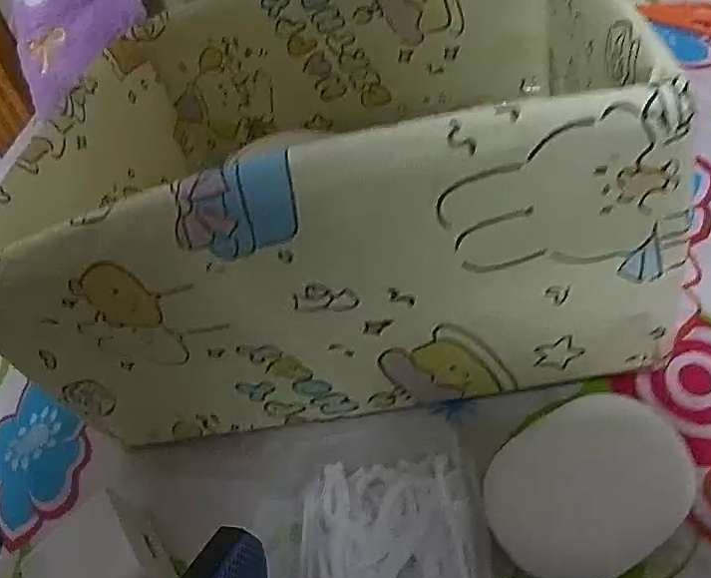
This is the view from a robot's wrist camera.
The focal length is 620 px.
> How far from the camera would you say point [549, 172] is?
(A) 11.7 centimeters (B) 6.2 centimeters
A
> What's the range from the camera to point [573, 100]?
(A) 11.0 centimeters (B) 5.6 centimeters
A
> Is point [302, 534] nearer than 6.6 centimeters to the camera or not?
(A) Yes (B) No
B
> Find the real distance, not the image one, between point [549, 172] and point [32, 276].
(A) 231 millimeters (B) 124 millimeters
B
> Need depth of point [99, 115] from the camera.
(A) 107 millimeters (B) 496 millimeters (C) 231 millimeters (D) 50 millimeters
C
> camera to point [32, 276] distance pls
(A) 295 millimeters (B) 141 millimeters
B
